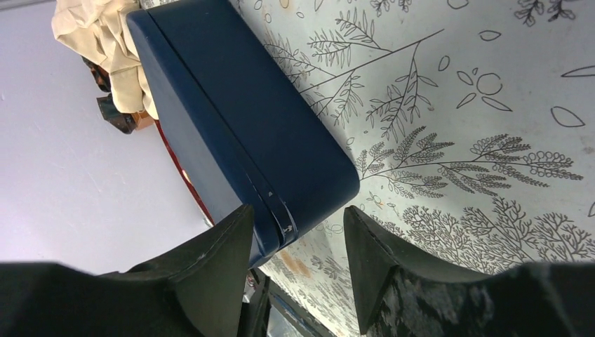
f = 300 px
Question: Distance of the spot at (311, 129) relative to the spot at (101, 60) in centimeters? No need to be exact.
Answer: 52

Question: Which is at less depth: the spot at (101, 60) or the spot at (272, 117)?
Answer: spot at (272, 117)

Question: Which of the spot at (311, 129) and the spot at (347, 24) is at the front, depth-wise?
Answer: spot at (347, 24)

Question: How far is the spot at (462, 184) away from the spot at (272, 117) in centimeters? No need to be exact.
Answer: 11

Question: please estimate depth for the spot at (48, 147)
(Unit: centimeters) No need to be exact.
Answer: 78

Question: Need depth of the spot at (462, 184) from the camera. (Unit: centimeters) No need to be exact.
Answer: 13

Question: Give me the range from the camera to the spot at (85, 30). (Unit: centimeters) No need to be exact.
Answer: 48

